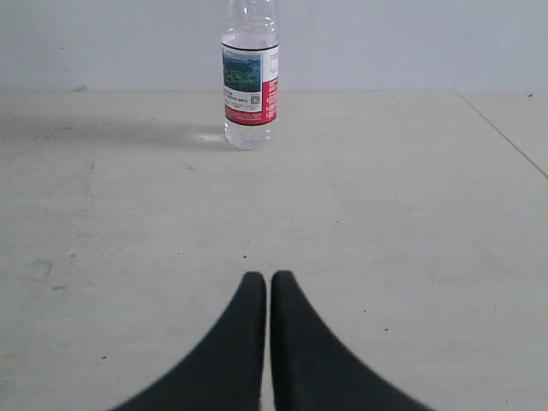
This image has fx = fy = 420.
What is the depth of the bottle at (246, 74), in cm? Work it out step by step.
Real span ≈ 6.2 cm
Edges: (223, 74), (277, 74)
Apparent span = 277 − 223 = 54 px
Depth = focal length × real span / apparent span = 420 × 6.2 / 54 = 48.2 cm
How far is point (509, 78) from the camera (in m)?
0.672
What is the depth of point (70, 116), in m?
0.578
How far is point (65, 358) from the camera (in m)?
0.288
